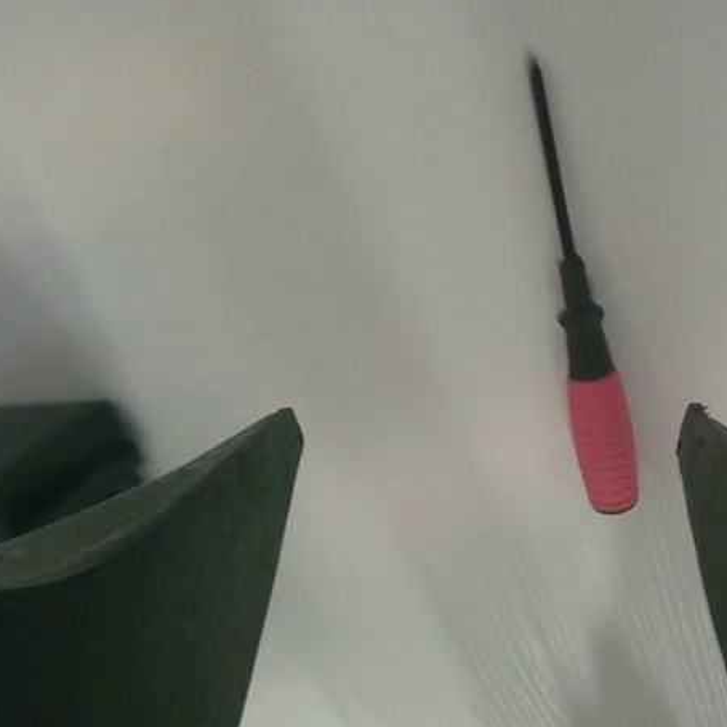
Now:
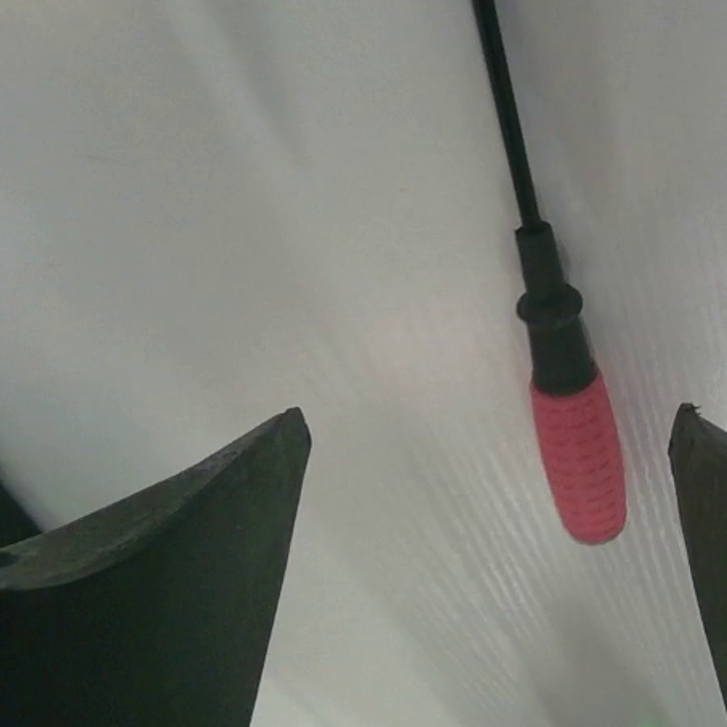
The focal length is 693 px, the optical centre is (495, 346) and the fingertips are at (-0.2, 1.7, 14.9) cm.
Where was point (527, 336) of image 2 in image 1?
[565, 340]
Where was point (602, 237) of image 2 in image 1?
[621, 269]
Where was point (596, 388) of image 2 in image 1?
[614, 378]
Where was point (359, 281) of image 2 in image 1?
[441, 300]
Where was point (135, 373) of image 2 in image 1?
[267, 376]
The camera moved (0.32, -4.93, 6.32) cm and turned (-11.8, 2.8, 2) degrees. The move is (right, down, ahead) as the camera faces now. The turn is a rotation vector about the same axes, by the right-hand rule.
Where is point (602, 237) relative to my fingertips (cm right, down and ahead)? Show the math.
Match in image 1: (621, 269)
Lens distortion: small
Without the rotation = (621, 269) rotated by (11.8, -2.8, -2) degrees = (586, 116)
Shift in y = 116 − 237 = -121 px
Pixels from centre = 116 − 346 = -230 px
Depth = (focal length × move down − pixels from centre × move ahead) ÷ shift = (693 × (-4.93) − (-230) × 6.32) ÷ (-121) = (-3416.49 − (-1453.6)) ÷ (-121) = -1962.89 ÷ (-121) = 16.2 cm
Right of the camera = (x − centre x) × depth ÷ focal length = (602 − 495) × 16.2 ÷ 693 = 2.5 cm
Down from the camera = (y − centre y) × depth ÷ focal length = (237 − 346) × 16.2 ÷ 693 = -2.5 cm
Offset = (right, down, depth) − fingertips = (2.5, -2.5, 16.2) − (-0.2, 1.7, 14.9) = (2.7, -4.2, 1.3) cm
Between the fingers? no
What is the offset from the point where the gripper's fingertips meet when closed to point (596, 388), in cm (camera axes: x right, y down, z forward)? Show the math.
Match in image 1: (614, 378)
Lens distortion: small
Without the rotation = (614, 378) rotated by (11.8, -2.8, -2) degrees = (579, 231)
Shift in y = 231 − 388 = -157 px
Pixels from centre = 231 − 346 = -115 px
Depth = (focal length × move down − pixels from centre × move ahead) ÷ shift = (693 × (-4.93) − (-115) × 6.32) ÷ (-157) = (-3416.49 − (-726.8)) ÷ (-157) = -2689.69 ÷ (-157) = 17.1 cm
Right of the camera = (x − centre x) × depth ÷ focal length = (596 − 495) × 17.1 ÷ 693 = 2.5 cm
Down from the camera = (y − centre y) × depth ÷ focal length = (388 − 346) × 17.1 ÷ 693 = 1.0 cm
Offset = (right, down, depth) − fingertips = (2.5, 1.0, 17.1) − (-0.2, 1.7, 14.9) = (2.7, -0.7, 2.2) cm
Between the fingers? no
